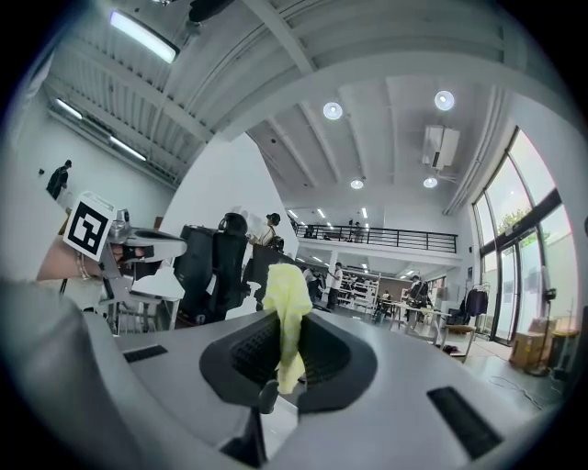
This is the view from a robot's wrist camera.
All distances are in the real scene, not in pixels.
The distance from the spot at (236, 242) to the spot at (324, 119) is 5.19 meters.
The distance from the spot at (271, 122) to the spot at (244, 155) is 2.74 meters.
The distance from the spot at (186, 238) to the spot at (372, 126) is 5.55 meters.
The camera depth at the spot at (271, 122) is 3.96 meters.
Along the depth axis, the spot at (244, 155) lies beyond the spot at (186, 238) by 1.18 meters.
